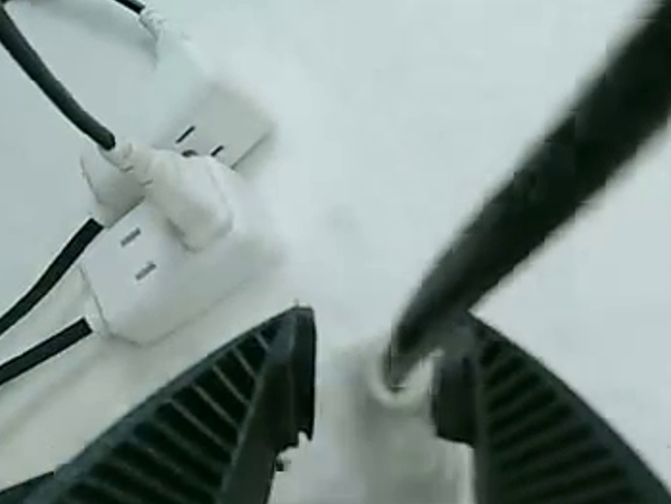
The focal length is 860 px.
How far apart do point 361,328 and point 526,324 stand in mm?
42

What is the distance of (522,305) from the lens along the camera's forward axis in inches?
7.83

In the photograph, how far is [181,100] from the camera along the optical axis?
22.7cm

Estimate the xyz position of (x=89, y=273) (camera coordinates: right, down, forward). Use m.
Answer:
(-0.065, 0.006, 0.234)

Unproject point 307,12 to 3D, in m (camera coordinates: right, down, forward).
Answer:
(-0.008, -0.071, 0.255)

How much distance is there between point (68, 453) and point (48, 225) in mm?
72

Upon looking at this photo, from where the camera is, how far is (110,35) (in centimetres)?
28.8

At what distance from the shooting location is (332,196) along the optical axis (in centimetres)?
23.1

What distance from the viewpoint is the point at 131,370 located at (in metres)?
0.243

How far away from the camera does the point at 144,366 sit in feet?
0.789

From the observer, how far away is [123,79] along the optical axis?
27.9 cm

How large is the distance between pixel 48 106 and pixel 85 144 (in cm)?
2.4

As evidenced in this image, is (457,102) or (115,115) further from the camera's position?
(115,115)

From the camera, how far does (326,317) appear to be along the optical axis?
22.1 centimetres

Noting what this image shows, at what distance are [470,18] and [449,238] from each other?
62 millimetres

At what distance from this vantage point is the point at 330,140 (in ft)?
0.777

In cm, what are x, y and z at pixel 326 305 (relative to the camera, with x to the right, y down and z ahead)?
(-0.2, 1.4, 22.2)

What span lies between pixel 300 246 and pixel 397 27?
6.7 centimetres

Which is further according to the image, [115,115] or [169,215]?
[115,115]

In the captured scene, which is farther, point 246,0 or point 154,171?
point 246,0

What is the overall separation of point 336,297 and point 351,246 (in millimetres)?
14
